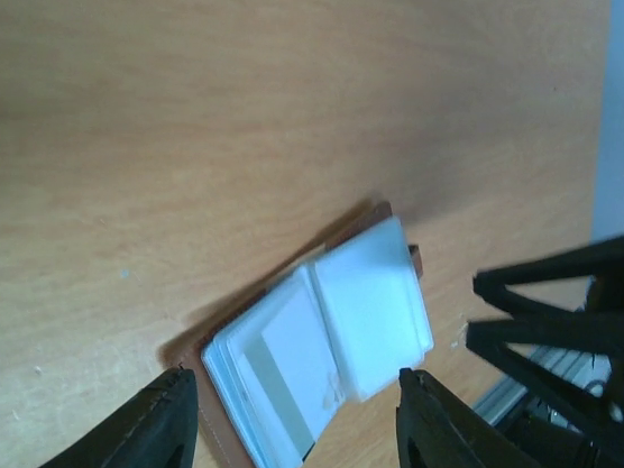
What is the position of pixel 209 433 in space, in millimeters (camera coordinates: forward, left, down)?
(198, 47, 91)

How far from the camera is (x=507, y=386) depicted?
47.0cm

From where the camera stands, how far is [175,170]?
177 millimetres

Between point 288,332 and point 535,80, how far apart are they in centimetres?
36.2

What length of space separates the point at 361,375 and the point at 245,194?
0.129 m

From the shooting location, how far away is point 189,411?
9.2 centimetres

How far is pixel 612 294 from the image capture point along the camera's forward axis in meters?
0.220

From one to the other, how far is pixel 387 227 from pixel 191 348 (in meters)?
0.126

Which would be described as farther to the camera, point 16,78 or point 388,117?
point 388,117

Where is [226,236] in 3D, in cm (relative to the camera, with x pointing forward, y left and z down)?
(19.8, 3.9, 0.1)

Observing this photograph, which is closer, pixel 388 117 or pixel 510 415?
pixel 388 117

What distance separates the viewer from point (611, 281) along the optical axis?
8.66 inches

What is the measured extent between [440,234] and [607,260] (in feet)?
0.413

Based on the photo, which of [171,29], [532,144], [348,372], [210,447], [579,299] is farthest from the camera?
[579,299]

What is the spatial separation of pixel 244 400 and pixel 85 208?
4.29 inches

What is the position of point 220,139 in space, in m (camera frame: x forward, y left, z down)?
(0.190, 0.040, -0.041)

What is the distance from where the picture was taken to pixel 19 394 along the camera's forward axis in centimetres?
14.5

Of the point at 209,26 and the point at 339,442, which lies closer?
the point at 209,26

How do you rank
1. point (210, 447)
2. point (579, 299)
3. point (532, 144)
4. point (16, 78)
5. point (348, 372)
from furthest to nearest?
point (579, 299), point (532, 144), point (348, 372), point (210, 447), point (16, 78)

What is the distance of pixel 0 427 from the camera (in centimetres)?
14.3

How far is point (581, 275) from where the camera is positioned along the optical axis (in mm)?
222

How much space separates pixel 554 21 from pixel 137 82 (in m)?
0.441

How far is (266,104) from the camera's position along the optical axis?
206mm
